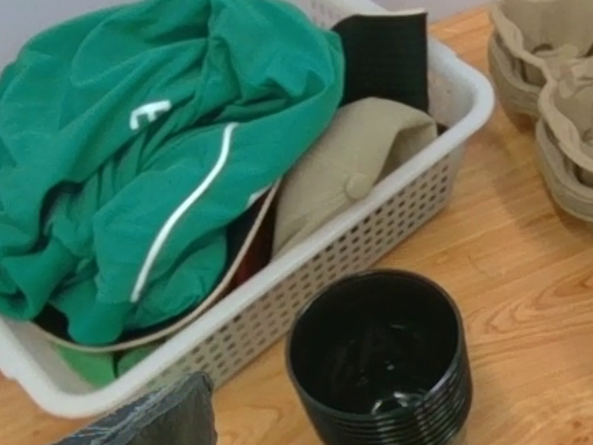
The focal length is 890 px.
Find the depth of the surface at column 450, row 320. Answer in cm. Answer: 44.3 cm
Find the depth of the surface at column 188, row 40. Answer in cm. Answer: 55.9 cm
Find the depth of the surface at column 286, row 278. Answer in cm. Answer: 55.6 cm
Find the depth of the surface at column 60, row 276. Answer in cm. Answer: 54.7 cm
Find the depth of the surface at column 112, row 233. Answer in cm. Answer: 51.7 cm
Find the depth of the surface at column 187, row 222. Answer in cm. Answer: 51.9 cm
